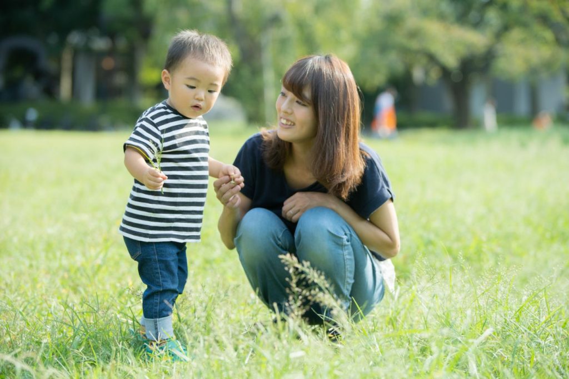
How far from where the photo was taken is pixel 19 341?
8.14 feet

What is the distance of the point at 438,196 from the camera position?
6.19 m

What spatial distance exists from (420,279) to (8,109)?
2666 cm

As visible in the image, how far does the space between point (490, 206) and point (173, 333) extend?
13.5 feet

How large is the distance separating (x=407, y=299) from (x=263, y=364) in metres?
1.12

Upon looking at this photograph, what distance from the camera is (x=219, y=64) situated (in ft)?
8.59

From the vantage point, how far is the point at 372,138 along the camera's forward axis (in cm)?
2247

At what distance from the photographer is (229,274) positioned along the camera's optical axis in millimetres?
3777

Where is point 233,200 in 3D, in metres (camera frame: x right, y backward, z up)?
(-0.23, -2.84, -0.05)

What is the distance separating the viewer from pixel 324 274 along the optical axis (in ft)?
9.09

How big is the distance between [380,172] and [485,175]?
18.9ft

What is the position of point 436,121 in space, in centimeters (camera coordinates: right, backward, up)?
(743, -3075, 330)

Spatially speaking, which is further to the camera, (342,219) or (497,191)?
(497,191)

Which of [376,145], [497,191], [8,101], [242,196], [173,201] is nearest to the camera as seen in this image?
[173,201]

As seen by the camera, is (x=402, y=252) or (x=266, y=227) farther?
(x=402, y=252)

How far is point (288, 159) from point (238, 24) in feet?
62.1

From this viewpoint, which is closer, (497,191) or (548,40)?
(497,191)

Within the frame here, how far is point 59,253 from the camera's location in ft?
13.5

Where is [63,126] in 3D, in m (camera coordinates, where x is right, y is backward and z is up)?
(-9.08, -25.81, 2.56)

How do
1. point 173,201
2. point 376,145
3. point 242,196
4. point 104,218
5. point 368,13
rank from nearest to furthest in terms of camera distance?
point 173,201 < point 242,196 < point 104,218 < point 376,145 < point 368,13

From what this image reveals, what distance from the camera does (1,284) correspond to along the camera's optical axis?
11.1 ft

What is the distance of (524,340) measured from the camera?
7.82 feet

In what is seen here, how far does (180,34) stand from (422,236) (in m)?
2.52
